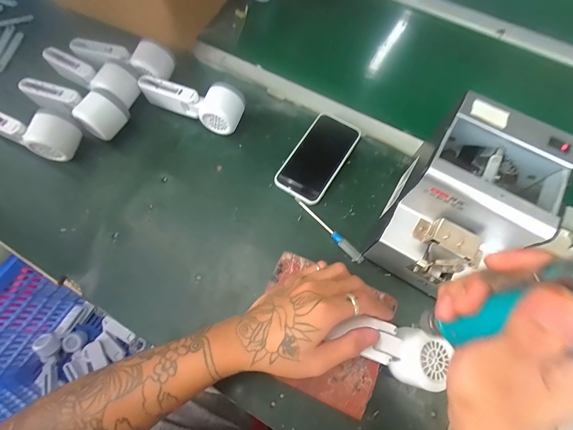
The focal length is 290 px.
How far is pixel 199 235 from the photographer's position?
0.447m

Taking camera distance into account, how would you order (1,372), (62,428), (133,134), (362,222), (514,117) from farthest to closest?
(1,372)
(133,134)
(362,222)
(514,117)
(62,428)

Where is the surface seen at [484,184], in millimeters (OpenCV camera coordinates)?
(187, -29, 279)

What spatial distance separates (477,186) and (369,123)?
235 mm

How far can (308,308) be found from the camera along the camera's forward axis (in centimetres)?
26.8

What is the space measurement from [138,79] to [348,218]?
15.06 inches

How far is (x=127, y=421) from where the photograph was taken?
0.863 feet

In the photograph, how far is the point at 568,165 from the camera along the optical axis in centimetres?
28.8

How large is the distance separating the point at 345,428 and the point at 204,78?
0.518 metres

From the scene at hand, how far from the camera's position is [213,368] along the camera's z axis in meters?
0.268

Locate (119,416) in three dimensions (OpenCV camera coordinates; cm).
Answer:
(-14.8, 17.8, 26.0)

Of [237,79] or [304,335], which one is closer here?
[304,335]

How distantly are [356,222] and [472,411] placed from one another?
26.6 cm

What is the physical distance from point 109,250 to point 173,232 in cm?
8.4

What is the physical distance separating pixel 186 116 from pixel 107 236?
215mm

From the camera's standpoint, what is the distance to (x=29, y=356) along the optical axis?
93.3 cm

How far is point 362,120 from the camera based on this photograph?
47.7 cm

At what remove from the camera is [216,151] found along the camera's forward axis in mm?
450

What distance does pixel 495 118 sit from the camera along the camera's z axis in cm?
30.1

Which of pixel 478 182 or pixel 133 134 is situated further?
pixel 133 134

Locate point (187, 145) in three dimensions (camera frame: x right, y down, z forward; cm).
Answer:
(-15.4, -10.9, 45.6)

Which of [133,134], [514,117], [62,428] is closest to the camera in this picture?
[62,428]

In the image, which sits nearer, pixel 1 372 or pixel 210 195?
pixel 210 195
